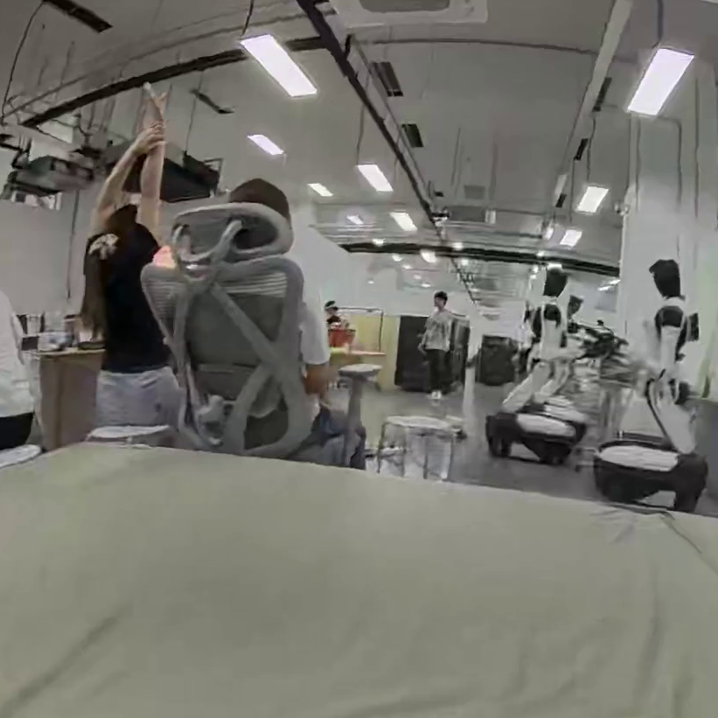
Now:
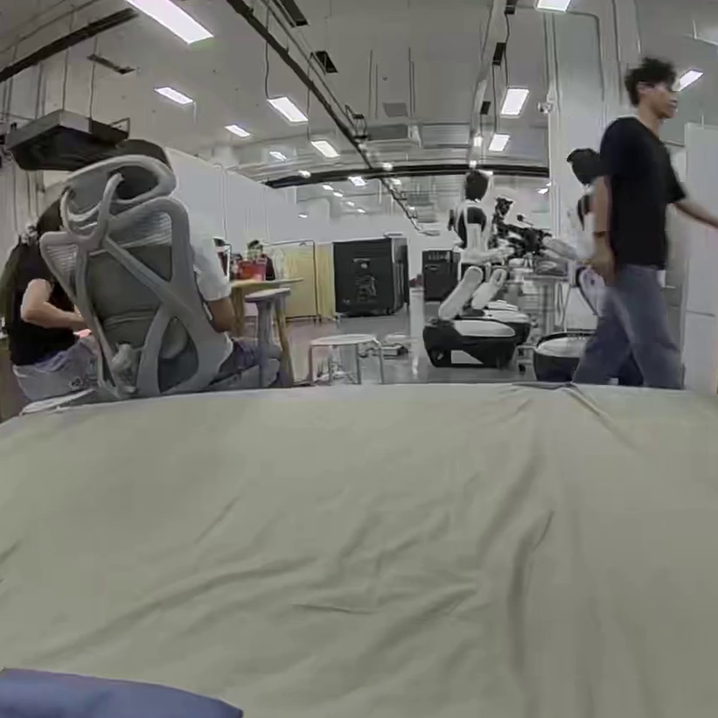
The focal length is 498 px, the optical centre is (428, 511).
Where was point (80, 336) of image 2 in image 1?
[165, 371]
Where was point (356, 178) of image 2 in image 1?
[427, 254]
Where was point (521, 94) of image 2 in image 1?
[600, 193]
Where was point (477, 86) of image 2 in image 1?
[556, 178]
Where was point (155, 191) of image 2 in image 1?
[273, 246]
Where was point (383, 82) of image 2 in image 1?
[466, 163]
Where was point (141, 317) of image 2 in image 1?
[237, 370]
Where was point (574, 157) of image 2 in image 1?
[656, 268]
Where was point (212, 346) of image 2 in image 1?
[303, 411]
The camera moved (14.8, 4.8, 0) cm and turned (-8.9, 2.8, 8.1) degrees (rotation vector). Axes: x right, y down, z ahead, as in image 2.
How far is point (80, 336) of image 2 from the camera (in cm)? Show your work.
In image 1: (165, 371)
Lens distortion: too large to triangulate
Depth ≈ 147.8 cm
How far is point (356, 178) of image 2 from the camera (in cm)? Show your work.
In image 1: (427, 254)
Lens distortion: too large to triangulate
Depth ≈ 640.1 cm
